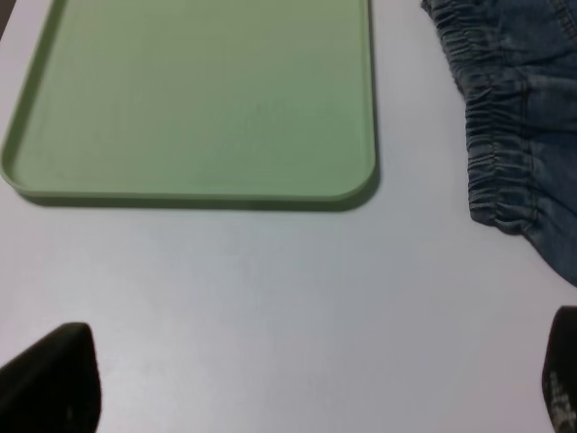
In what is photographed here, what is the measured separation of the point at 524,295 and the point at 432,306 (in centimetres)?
5.8

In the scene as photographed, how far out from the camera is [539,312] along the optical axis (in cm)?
35.7

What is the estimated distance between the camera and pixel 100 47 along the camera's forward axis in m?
0.46

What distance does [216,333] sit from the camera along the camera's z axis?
351 mm

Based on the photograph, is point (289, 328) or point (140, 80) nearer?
point (289, 328)

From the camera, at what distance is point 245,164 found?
0.41m

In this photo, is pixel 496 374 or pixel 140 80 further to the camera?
pixel 140 80

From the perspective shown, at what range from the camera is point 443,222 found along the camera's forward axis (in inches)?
15.31

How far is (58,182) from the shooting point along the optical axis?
400mm

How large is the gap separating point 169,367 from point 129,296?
52 millimetres

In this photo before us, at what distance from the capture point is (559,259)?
375 mm

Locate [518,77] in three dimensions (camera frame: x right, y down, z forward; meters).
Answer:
(0.167, -0.101, 0.430)

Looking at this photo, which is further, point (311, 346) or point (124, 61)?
point (124, 61)

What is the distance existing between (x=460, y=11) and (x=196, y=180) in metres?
0.25

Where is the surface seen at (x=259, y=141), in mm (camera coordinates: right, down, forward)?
(-21, -53, 418)

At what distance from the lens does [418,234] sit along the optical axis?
38.4 cm

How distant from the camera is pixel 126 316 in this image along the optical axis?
0.36 metres

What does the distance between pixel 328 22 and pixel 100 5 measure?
18.4 cm

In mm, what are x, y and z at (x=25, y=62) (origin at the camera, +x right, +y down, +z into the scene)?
(-200, -117, 457)

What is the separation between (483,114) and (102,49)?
290 mm

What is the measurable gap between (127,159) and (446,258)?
0.731ft
